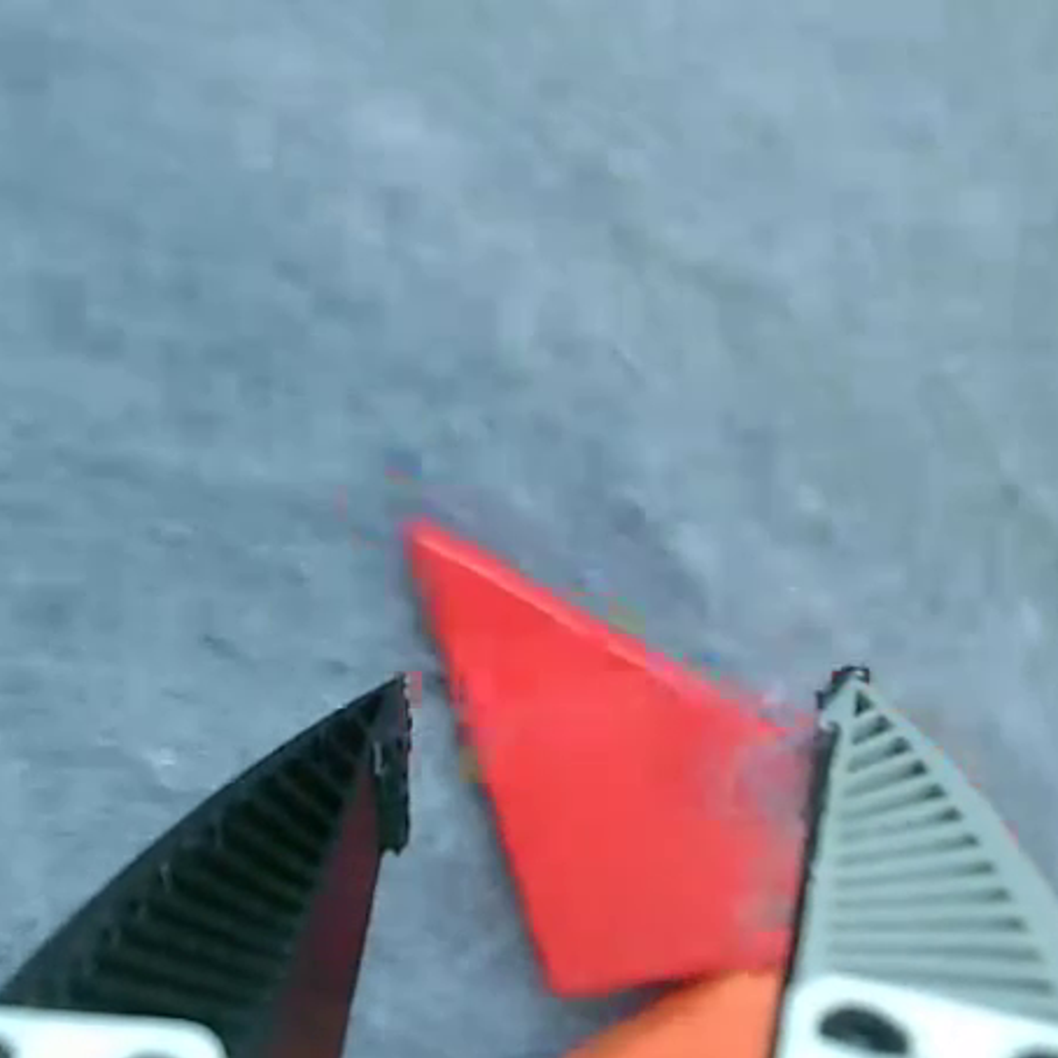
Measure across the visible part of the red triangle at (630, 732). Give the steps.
Physical size: about 3.7 cm
Edge pixels: (483, 782), (743, 694)
Size in the image = sqrt((743 - 483)^2 + (782 - 694)^2) = 274 px
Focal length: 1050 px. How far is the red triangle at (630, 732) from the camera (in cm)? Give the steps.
Depth = focal length * physical size / size in the image = 1050 * 3.7 / 274 = 14.2 cm
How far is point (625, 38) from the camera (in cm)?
13.3
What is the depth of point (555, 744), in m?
0.139
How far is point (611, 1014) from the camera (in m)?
0.152
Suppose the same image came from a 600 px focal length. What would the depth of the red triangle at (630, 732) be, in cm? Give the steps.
Depth = focal length * physical size / size in the image = 600 * 3.7 / 274 = 8.1 cm
